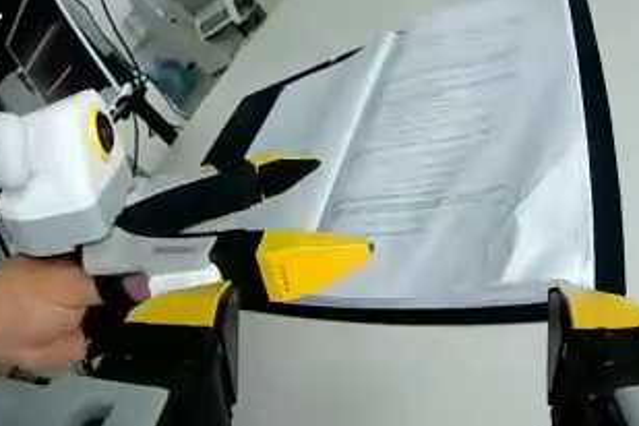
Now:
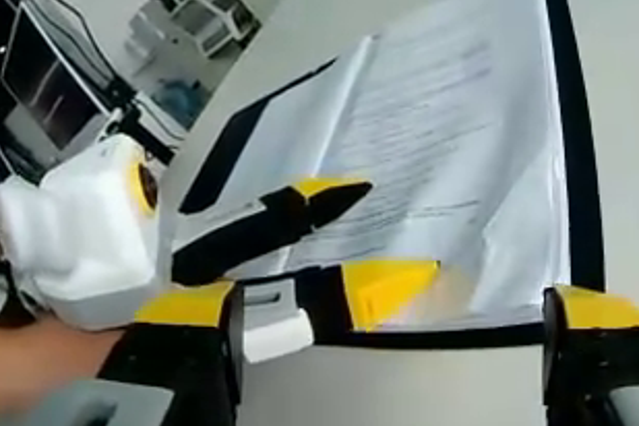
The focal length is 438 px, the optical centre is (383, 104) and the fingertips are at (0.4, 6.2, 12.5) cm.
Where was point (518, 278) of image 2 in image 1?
[551, 256]
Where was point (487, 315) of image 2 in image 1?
[518, 288]
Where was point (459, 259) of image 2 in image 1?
[488, 239]
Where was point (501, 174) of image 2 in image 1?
[527, 165]
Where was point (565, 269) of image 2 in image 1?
[590, 258]
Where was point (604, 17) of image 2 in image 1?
[628, 29]
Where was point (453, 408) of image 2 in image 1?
[479, 378]
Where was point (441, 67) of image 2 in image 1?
[467, 66]
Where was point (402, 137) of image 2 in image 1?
[427, 127]
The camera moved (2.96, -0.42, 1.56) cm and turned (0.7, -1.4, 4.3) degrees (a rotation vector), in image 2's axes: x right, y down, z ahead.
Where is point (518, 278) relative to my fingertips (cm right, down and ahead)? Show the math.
Same point in image 1: (551, 256)
Lens distortion: too large to triangulate
Estimated depth ≈ 16.4 cm
Right of the camera ≈ 5.5 cm
Down from the camera ≈ 7.2 cm
From the fingertips = (right, down, depth) − fingertips = (5.5, 7.2, 16.4) − (0.4, 6.2, 12.5) = (5.1, 1.0, 3.9) cm
Between the fingers? no
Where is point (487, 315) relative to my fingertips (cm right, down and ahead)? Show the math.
Same point in image 1: (518, 288)
Lens distortion: too large to triangulate
Estimated depth ≈ 16.3 cm
Right of the camera ≈ 4.3 cm
Down from the camera ≈ 8.8 cm
From the fingertips = (right, down, depth) − fingertips = (4.3, 8.8, 16.3) − (0.4, 6.2, 12.5) = (3.9, 2.6, 3.8) cm
Between the fingers? no
